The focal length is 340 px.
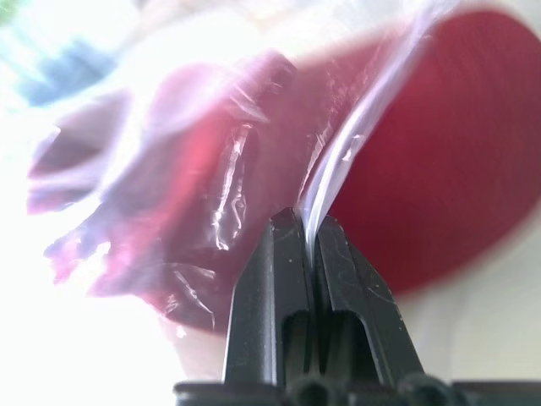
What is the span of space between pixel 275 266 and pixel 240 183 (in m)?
0.049

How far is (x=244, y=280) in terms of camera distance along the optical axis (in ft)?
0.223

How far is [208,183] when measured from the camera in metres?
0.114

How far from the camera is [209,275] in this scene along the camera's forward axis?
0.108 meters

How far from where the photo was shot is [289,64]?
5.13 inches

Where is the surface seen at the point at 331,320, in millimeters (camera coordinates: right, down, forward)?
(11, 22, 62)

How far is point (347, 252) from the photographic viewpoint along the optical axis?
0.073 m

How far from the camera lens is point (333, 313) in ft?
0.199

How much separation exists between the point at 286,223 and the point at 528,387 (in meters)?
0.051

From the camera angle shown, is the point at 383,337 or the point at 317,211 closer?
the point at 383,337

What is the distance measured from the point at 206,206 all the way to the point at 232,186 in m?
0.011

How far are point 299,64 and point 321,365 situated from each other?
10.7cm

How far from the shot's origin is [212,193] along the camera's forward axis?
113mm

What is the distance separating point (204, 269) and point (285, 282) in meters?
0.051

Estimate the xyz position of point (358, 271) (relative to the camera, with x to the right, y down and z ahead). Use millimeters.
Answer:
(19, 14, 70)

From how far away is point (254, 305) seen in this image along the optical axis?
62mm

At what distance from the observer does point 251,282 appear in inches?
2.63

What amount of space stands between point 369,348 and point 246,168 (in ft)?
0.234

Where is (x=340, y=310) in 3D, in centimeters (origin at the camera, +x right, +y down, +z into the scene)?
(1.3, 1.9, 6.0)

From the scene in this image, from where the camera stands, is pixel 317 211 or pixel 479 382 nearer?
pixel 479 382
